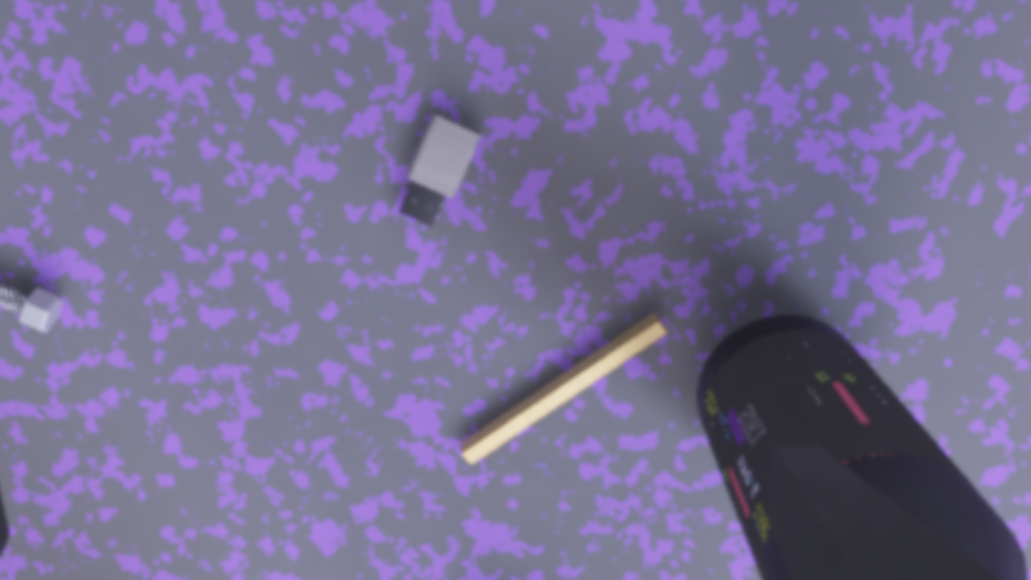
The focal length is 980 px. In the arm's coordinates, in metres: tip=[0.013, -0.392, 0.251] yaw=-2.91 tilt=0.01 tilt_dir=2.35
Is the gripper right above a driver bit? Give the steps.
Driver bit: pixel (563, 387)
Spot straight below the gripper: (466, 173)
Offset right in the picture: about 0.030 m
Offset up in the picture: about -0.074 m
Picture right, in the arm's axes = (cos(yaw), sin(yaw)) = (cos(-2.91), sin(-2.91)) = (-0.973, -0.230)
Picture up, in the arm's axes = (-sin(yaw), cos(yaw)) = (0.230, -0.973)
Move = offset right * picture right + offset up * picture up = 0.030 * (-0.973, -0.230) + (-0.074) * (0.230, -0.973) = (-0.046, 0.065) m
Target = tip + move = (0.013, -0.392) + (-0.046, 0.065) = (-0.033, -0.327) m
Distance to move = sqrt((-0.046)^2 + 0.065^2) = 0.080 m
Lined up (within 0.02 m)? 0.080 >= 0.02, so no
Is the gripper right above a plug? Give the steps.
Plug: pixel (437, 167)
Spot straight below the gripper: (466, 173)
Offset right in the picture: about -0.009 m
Offset up in the picture: about 0.004 m
Picture right, in the arm's axes = (cos(yaw), sin(yaw)) = (cos(-2.91), sin(-2.91)) = (-0.973, -0.230)
Picture up, in the arm's axes = (-sin(yaw), cos(yaw)) = (0.230, -0.973)
Move = offset right * picture right + offset up * picture up = -0.009 * (-0.973, -0.230) + 0.004 * (0.230, -0.973) = (0.010, -0.002) m
Target = tip + move = (0.013, -0.392) + (0.010, -0.002) = (0.023, -0.394) m
Distance to move = sqrt(0.010^2 + (-0.002)^2) = 0.010 m
Lined up (within 0.02 m)? 0.010 < 0.02, so yes
